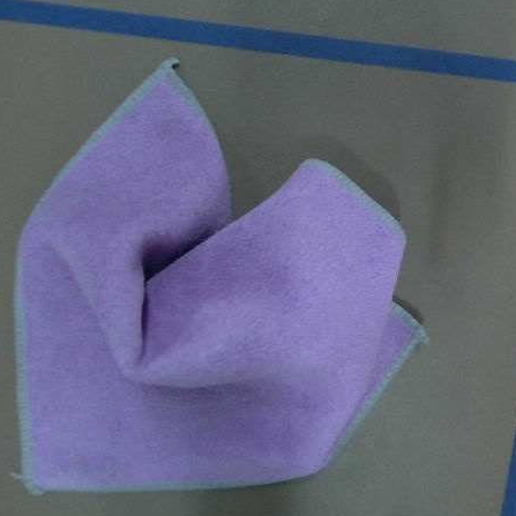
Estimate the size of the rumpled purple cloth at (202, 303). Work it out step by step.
Physical span ~ 20.8 cm
Endpoints: (66, 490), (308, 160)
Span in the image = sqrt((308 - 66)**2 + (490 - 160)**2) = 409 px
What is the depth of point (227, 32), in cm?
24.8
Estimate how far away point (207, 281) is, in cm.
22.2
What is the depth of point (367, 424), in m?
0.272
